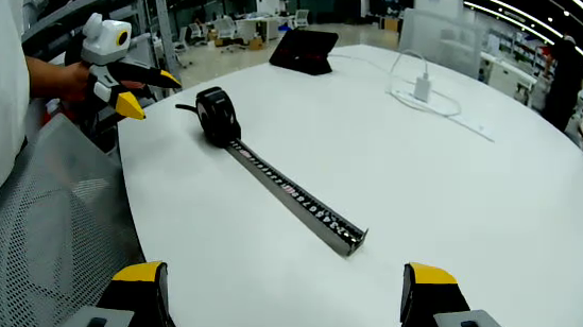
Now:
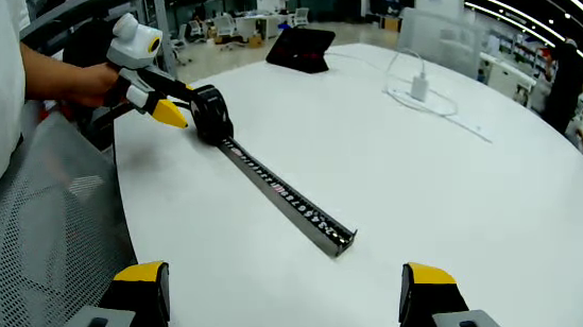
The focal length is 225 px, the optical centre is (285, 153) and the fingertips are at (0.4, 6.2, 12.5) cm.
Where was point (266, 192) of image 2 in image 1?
[276, 193]
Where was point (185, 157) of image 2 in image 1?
[192, 159]
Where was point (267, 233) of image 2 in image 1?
[274, 233]
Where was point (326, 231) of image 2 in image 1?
[338, 231]
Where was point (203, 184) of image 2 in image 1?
[210, 185]
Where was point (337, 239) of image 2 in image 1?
[348, 238]
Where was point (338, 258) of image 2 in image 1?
[349, 257]
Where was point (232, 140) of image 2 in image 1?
[239, 142]
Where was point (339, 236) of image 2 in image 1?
[350, 236]
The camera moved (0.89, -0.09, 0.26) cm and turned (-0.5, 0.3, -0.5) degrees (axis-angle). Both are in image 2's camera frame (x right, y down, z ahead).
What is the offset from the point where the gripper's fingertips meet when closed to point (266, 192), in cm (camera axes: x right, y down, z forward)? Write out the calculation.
In image 1: (276, 193)
Lens distortion: small
With the camera's turn undone = (276, 193) rotated by (0.5, -0.3, 0.5) degrees = (274, 191)
Shift in x = 274 - 266 = 8 px, too small to triangulate
Estimated depth ≈ 25.8 cm
Right of the camera = (x - centre x) · depth / focal length = (266 - 285) · 25.8 / 225 = -2.2 cm
Down from the camera = (y - centre y) · depth / focal length = (192 - 153) · 25.8 / 225 = 4.5 cm
Offset = (right, down, depth) - fingertips = (-2.2, 4.5, 25.8) - (0.4, 6.2, 12.5) = (-2.6, -1.7, 13.3) cm
Is that point where the fingertips would close? no
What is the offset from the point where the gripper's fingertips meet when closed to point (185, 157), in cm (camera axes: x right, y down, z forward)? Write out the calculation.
In image 1: (192, 159)
Lens distortion: small
With the camera's turn undone = (192, 159) rotated by (0.5, -0.3, 0.5) degrees = (191, 156)
Shift in x = 191 - 185 = 6 px, too small to triangulate
Estimated depth ≈ 32.3 cm
Right of the camera ≈ -15.4 cm
Down from the camera ≈ 0.6 cm
Offset = (right, down, depth) - fingertips = (-15.4, 0.6, 32.3) - (0.4, 6.2, 12.5) = (-15.8, -5.6, 19.8) cm
Is that point where the fingertips would close? no
